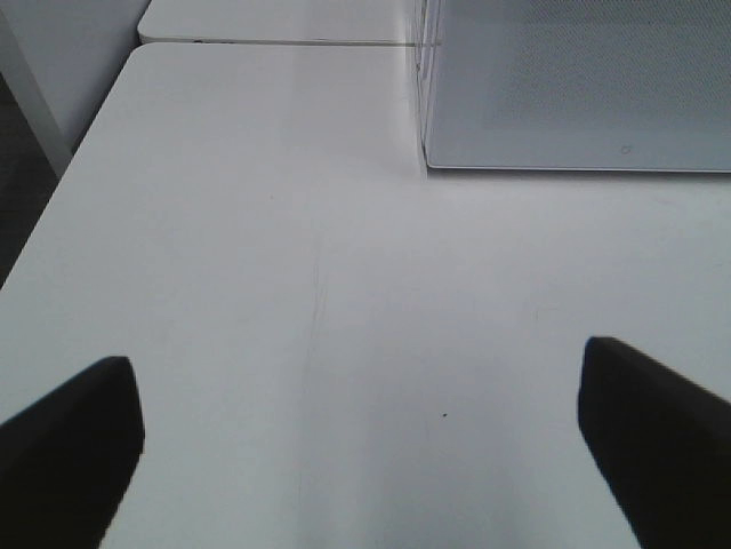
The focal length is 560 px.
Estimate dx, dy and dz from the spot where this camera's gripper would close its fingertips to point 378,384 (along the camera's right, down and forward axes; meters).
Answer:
(0.010, 0.059, 0.260)

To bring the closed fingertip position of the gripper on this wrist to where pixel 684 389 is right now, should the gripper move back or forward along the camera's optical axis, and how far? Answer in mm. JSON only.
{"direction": "back", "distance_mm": 25}

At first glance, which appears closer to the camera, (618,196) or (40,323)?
(40,323)

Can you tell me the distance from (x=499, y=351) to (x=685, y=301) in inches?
5.90

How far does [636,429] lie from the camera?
10.1 cm

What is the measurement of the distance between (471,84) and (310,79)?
9.68 inches

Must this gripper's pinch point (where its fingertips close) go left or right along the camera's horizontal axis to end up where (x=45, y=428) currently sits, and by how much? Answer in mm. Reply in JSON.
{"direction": "left", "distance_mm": 50}

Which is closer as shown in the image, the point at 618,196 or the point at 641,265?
the point at 641,265

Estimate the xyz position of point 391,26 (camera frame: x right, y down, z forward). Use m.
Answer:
(0.035, -0.275, 0.701)

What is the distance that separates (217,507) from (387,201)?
0.28 meters

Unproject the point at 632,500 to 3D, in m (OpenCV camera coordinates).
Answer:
(0.049, 0.046, 0.104)

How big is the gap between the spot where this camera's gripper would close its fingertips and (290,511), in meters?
0.24

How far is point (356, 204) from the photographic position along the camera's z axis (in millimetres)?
497

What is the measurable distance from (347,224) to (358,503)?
0.743 ft

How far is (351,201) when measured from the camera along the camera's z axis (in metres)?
0.50

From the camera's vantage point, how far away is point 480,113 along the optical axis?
45.7cm

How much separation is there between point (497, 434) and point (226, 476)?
16.9cm

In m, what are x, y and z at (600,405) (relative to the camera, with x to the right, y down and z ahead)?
(0.047, 0.031, 0.113)

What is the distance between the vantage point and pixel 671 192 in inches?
19.64

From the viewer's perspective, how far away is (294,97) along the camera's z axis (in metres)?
0.60

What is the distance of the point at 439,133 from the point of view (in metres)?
0.47

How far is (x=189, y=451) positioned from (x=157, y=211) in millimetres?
223

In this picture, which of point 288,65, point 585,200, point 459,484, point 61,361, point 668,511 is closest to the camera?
point 668,511

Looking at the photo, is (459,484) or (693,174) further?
(693,174)

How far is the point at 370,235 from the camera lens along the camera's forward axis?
472 millimetres

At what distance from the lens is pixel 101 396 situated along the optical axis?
10.4cm

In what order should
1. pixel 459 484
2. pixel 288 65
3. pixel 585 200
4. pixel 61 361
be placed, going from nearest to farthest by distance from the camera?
1. pixel 459 484
2. pixel 61 361
3. pixel 585 200
4. pixel 288 65
